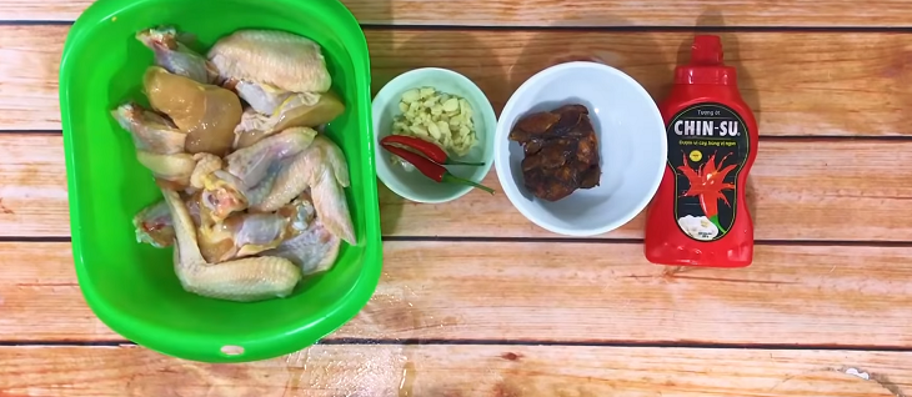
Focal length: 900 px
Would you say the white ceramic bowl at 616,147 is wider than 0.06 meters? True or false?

true

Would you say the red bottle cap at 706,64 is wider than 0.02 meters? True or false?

true

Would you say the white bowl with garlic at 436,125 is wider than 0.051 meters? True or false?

true

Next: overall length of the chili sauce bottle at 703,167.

Estimated 0.170 meters.

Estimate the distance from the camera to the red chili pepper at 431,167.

The depth is 0.649 meters.

